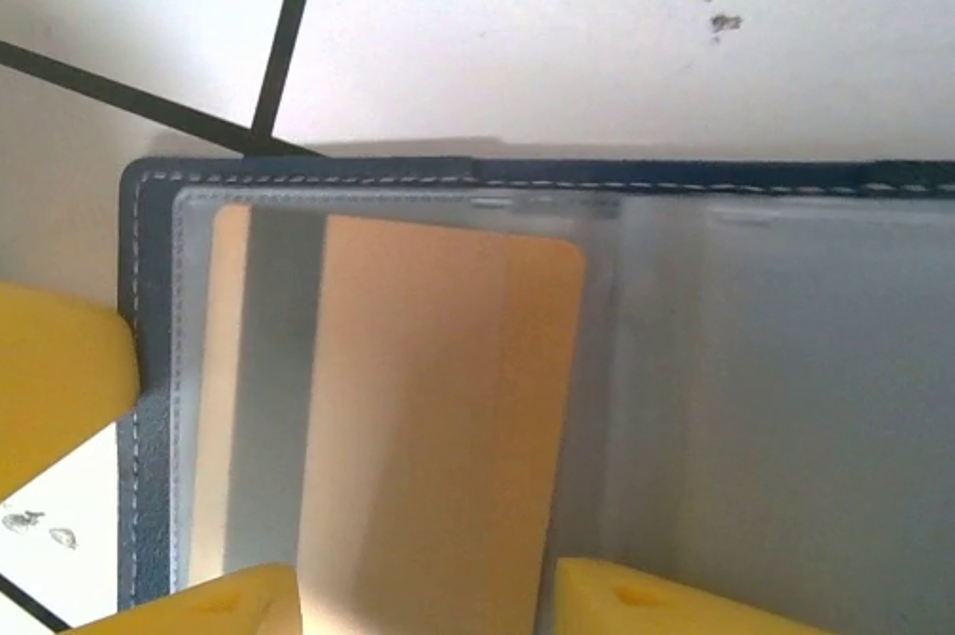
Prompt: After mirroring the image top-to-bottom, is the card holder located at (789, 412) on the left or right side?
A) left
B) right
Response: B) right

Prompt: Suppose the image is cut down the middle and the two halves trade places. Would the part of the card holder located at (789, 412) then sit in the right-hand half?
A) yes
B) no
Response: B) no

